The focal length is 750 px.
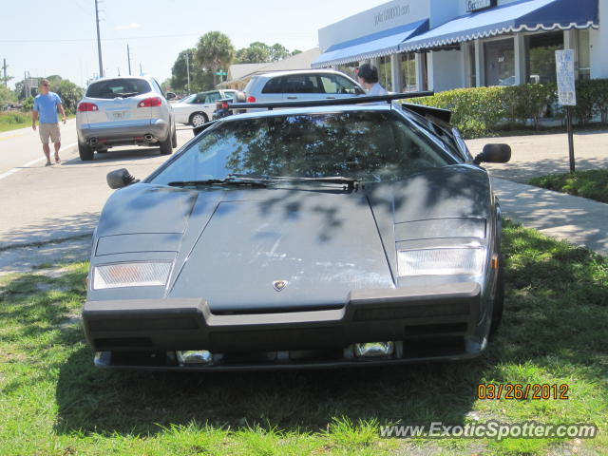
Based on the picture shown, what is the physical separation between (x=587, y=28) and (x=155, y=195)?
57.3 ft

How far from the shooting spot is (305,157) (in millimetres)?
4289

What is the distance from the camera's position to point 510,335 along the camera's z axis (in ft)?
13.0

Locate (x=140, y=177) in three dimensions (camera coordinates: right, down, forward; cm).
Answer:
(-261, -81, 1197)

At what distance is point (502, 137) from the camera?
16188mm

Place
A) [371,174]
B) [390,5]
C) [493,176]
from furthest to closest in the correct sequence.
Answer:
[390,5]
[493,176]
[371,174]

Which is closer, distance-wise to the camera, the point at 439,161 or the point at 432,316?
the point at 432,316

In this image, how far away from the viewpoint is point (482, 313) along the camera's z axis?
3127 mm

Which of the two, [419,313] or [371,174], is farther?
[371,174]

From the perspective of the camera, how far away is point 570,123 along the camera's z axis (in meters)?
9.46

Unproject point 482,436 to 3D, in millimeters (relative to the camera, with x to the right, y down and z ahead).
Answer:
(687, 804, 2896)

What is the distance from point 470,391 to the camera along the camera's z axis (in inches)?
130

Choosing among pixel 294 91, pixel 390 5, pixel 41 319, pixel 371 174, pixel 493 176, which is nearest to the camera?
pixel 371 174

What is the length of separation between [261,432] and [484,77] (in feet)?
74.3

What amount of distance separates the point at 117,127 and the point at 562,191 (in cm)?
994

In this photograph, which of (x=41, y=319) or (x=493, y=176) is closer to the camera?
(x=41, y=319)

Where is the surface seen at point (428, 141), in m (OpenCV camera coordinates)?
(0.72, -0.50, 4.32)

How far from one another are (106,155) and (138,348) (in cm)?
1506

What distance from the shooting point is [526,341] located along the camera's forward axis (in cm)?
385

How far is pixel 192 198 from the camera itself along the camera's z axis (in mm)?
3896

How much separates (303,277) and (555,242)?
325cm

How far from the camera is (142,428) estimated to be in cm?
312

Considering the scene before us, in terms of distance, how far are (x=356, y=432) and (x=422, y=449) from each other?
264 millimetres
